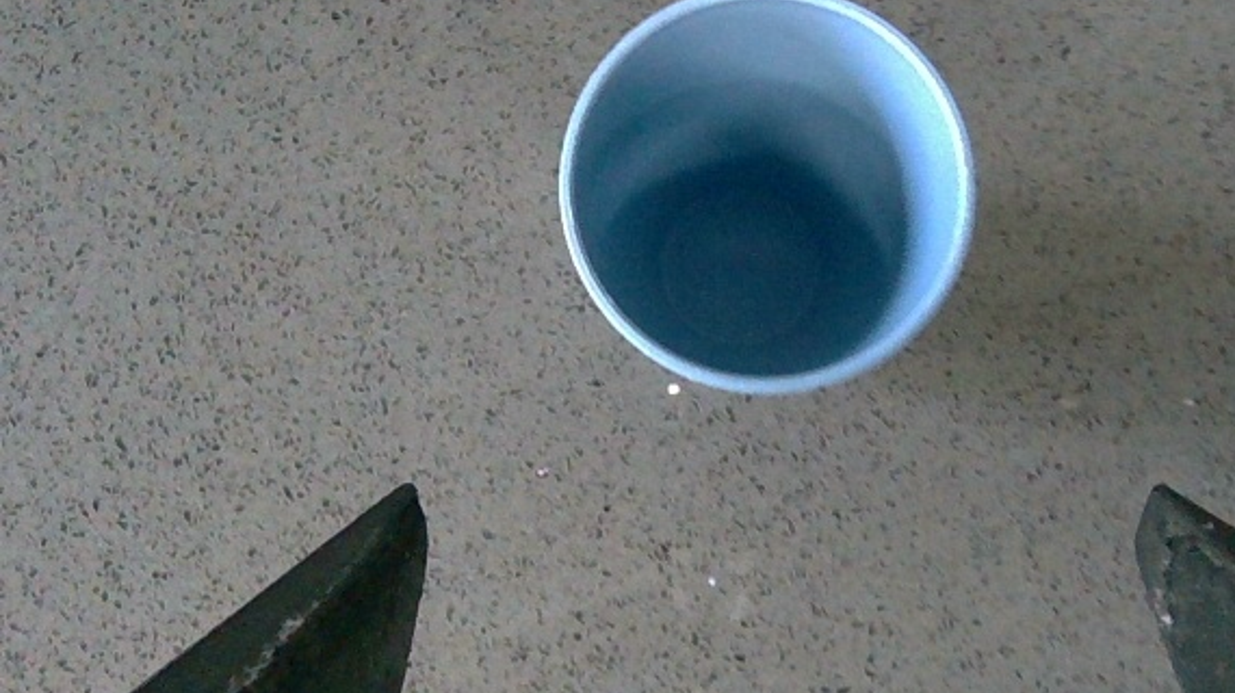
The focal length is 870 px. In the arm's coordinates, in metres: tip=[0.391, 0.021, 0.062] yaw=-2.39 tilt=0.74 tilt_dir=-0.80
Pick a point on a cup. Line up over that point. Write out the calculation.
Cup: pixel (709, 256)
Going straight down, the gripper lands at: (720, 522)
Gap right in the picture ~ -0.005 m
Gap up in the picture ~ 0.080 m
Picture right, in the arm's axes = (cos(yaw), sin(yaw)) = (cos(-2.39), sin(-2.39)) = (-0.731, -0.683)
Picture up, in the arm's axes = (-sin(yaw), cos(yaw)) = (0.683, -0.731)
Move = gap right * picture right + gap up * picture up = -0.005 * (-0.731, -0.683) + 0.080 * (0.683, -0.731) = (0.058, -0.055) m
Goal = tip + move = (0.391, 0.021) + (0.058, -0.055) = (0.449, -0.034) m
Length of the move = sqrt(0.058**2 + (-0.055)**2) = 0.080 m
Already lined up (within 0.02 m)? 0.080 >= 0.02, so no
